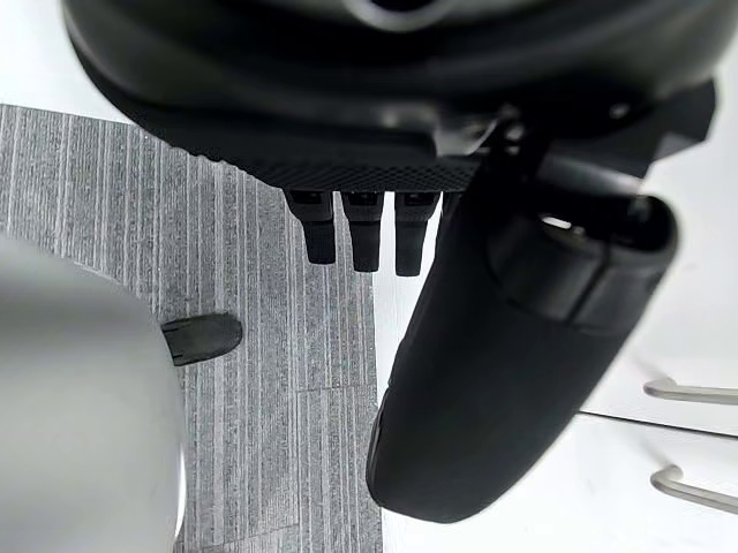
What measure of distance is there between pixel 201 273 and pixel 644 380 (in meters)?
0.580

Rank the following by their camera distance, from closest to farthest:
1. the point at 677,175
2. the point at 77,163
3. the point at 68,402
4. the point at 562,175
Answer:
the point at 562,175
the point at 68,402
the point at 677,175
the point at 77,163

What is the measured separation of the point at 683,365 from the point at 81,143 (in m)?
0.753

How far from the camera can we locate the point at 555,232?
1.68 inches

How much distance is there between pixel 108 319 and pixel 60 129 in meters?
0.550

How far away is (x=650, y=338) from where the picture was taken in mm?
248

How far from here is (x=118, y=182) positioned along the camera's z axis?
52.0 cm

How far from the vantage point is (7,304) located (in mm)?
117

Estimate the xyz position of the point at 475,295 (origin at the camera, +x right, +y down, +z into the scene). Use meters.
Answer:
(0.012, 0.000, 0.047)

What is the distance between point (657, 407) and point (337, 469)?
52.2cm

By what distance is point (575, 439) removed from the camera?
0.979 ft

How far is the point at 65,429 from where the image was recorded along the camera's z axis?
115mm

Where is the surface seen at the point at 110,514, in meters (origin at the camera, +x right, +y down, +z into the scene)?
(-0.101, 0.081, 0.125)

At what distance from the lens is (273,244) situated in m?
0.613

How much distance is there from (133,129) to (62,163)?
10.8cm

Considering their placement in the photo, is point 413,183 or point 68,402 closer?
point 413,183

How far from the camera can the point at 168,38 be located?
0.136 feet

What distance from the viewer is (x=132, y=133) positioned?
534mm

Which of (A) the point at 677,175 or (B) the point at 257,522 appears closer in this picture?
(A) the point at 677,175

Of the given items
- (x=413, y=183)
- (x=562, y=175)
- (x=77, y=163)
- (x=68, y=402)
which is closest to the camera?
(x=562, y=175)

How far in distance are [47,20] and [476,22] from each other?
0.530 metres

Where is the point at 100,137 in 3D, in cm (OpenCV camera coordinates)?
(-42.8, -23.4, 51.7)

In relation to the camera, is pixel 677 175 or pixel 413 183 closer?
pixel 413 183
